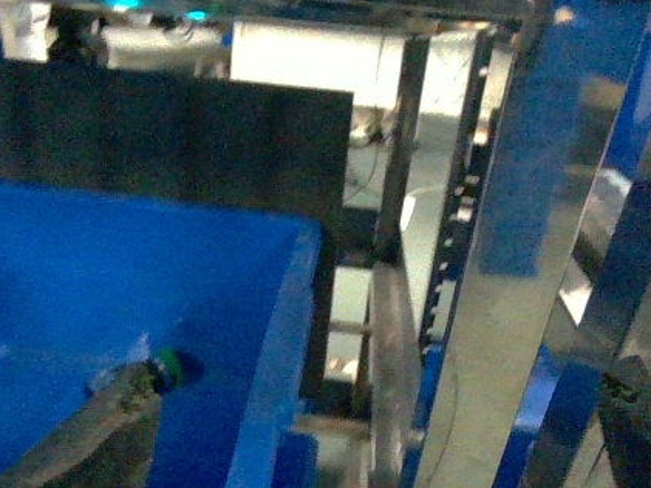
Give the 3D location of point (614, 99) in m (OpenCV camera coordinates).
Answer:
(0.094, -0.047, 0.204)

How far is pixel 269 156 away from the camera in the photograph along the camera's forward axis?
1.638ft

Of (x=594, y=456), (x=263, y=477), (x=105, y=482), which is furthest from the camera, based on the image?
(x=594, y=456)

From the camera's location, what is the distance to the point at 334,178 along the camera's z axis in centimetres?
50.1

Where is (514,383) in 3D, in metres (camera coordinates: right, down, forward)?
(0.080, 0.060, 0.267)

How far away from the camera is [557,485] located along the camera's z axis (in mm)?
342

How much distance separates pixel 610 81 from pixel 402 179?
2.452 ft

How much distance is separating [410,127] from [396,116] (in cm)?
2.6

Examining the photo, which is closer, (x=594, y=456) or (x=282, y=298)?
(x=594, y=456)

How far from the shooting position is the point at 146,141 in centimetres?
50.6

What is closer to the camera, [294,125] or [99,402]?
[99,402]

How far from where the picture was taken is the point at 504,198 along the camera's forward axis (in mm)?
226

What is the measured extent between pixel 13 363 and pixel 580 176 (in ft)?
1.716

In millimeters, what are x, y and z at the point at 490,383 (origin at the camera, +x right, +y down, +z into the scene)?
(71, 60, 268)

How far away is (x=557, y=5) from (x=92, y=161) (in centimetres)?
42.2

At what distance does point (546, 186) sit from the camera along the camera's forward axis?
22.2 centimetres

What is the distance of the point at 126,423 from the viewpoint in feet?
0.273

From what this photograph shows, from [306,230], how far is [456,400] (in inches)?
9.37

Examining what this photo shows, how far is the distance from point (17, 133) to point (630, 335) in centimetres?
47.6

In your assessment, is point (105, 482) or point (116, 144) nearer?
point (105, 482)

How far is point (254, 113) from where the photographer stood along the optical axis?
487 mm

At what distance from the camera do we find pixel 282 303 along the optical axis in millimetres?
396

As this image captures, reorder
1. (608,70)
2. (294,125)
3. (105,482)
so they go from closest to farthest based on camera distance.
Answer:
(105,482) → (608,70) → (294,125)
